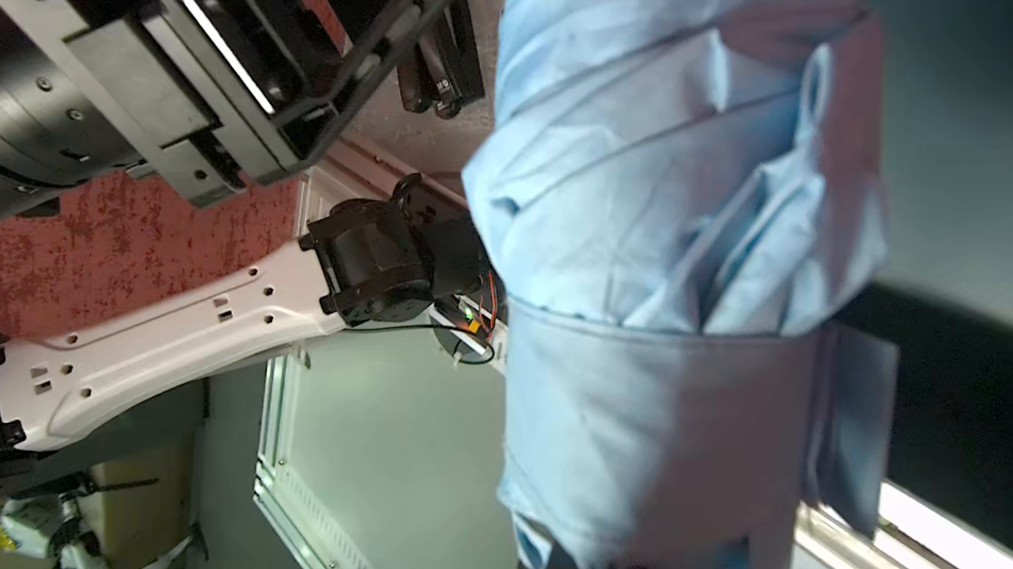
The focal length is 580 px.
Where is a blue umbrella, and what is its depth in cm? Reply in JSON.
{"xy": [674, 188], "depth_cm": 7.6}
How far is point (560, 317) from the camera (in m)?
0.082
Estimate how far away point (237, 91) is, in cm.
13.5
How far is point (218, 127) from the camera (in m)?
0.141
